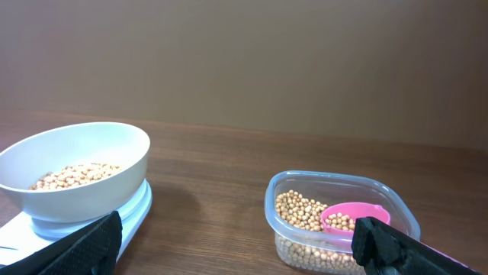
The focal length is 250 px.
need the TCP aimed at the white scale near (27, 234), camera frame up or down? Answer in a sentence.
Answer: Move the hand down.
Along the approach axis, how far is the pink scoop near (358, 210) ahead of the jaws in centimeters? Tell me briefly.
Answer: Roughly 17.3 centimetres ahead of the tips.
What is the lateral distance, with direction, from the gripper tips to the white scale in centimeters? Tell me briefly.
Answer: Estimate: 24.8 centimetres to the left.
sideways offset the pink scoop near (358, 210) vs gripper
(in centimeters) Tell me briefly.
Answer: Looks like 14.7 centimetres to the right.
